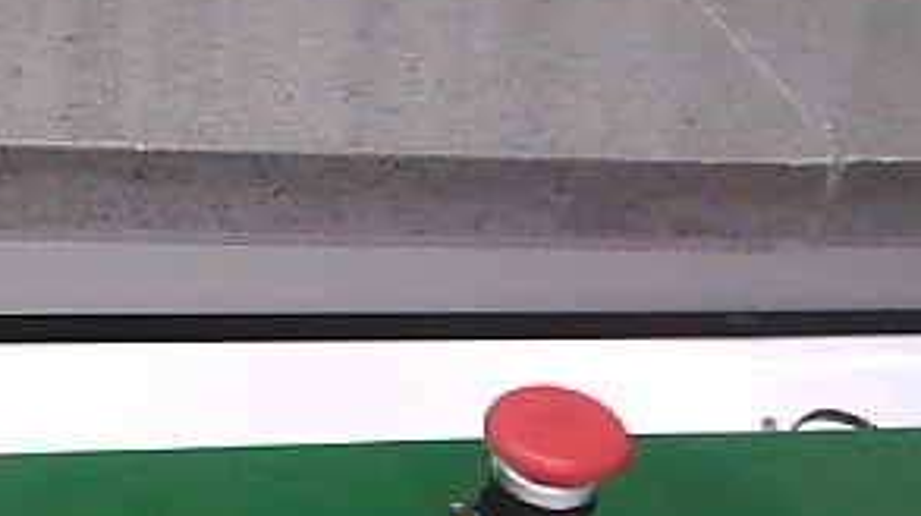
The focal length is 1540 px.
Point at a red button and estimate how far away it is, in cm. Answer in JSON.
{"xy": [554, 438], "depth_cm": 39.2}
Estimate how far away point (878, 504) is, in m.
0.501
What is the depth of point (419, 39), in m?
0.720
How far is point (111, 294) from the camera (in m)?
0.652
